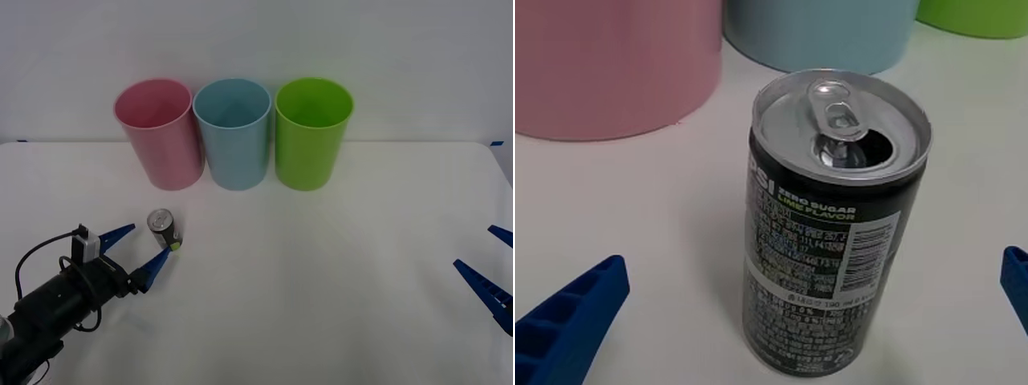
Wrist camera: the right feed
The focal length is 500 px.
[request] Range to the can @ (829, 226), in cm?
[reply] About 13.5 cm.
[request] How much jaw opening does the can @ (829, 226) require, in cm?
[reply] About 4.9 cm, judging by the image.
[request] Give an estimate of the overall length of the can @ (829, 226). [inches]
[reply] 4.4 in or so.
